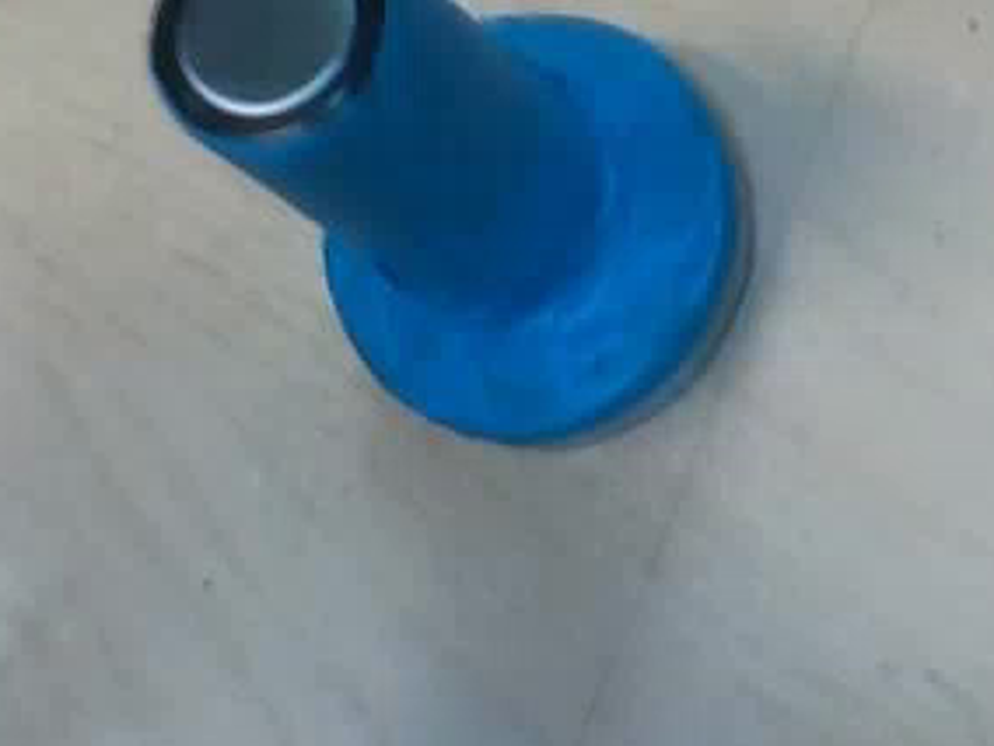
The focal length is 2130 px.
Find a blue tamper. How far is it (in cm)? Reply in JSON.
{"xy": [477, 183], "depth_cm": 20.9}
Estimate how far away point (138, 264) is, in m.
0.274
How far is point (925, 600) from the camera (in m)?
0.232
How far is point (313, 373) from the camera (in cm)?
26.3
